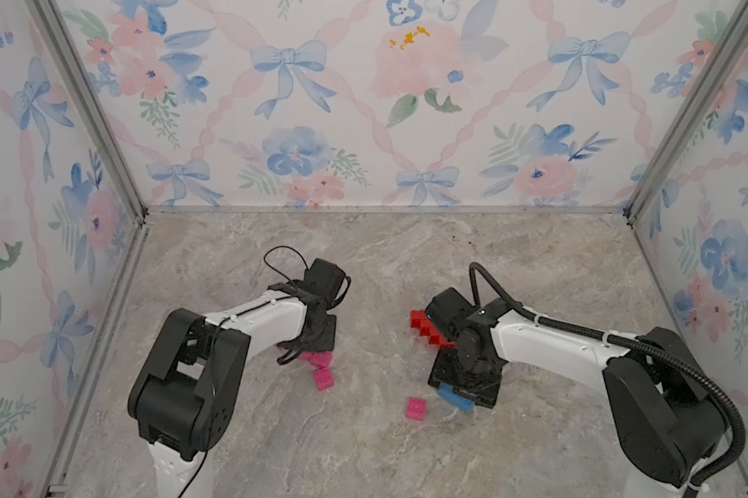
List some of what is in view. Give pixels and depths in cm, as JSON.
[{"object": "aluminium corner post", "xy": [128, 185], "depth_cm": 118.3}]
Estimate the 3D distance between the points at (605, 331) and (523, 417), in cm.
41.8
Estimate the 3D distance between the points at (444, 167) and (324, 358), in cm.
51.5
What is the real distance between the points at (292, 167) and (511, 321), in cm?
68.1
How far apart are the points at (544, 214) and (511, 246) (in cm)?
14.1
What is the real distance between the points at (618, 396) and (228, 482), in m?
0.621
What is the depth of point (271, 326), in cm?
60.3
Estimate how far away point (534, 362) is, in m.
0.638
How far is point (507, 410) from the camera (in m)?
0.923
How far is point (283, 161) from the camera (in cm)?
116.2
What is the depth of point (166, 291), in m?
1.089
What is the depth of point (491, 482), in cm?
84.8
